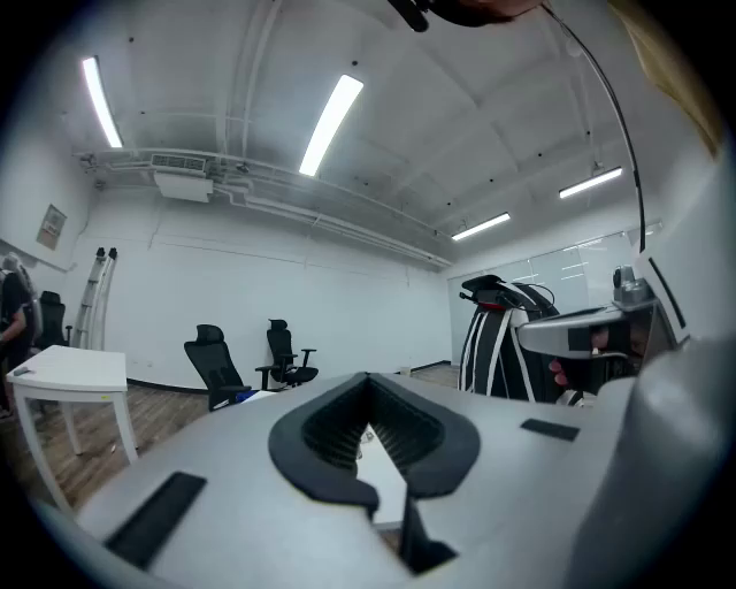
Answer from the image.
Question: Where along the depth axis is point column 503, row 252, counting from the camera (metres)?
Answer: Looks like 3.455 metres.

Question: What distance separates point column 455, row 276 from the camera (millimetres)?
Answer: It's about 4525 millimetres away.

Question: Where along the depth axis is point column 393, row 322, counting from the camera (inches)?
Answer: Estimated at 145.5 inches.

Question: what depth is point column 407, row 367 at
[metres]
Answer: Estimated at 3.451 metres.

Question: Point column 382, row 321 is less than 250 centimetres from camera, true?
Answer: Nope.

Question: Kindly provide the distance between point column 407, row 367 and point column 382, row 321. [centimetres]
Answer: My estimate is 114.2 centimetres.

